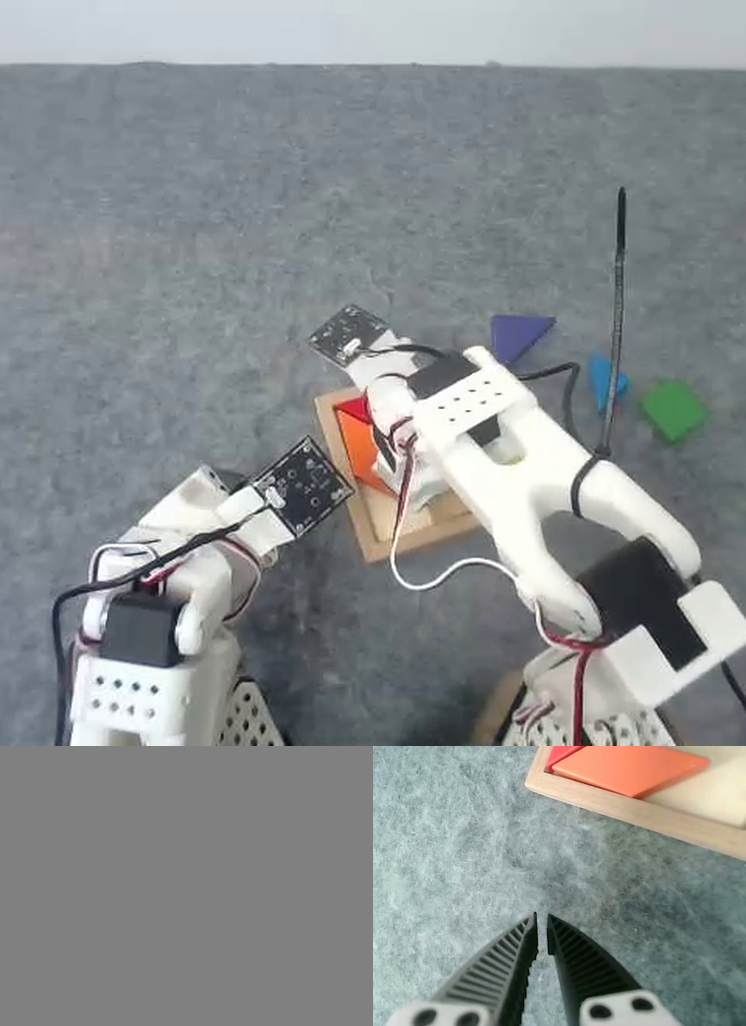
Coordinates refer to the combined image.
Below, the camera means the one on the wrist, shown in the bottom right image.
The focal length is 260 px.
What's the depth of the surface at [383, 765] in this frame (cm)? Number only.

22

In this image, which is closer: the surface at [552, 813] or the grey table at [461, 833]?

surface at [552, 813]

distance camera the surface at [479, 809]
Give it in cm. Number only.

17

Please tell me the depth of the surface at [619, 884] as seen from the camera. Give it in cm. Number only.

13

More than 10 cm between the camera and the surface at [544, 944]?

yes

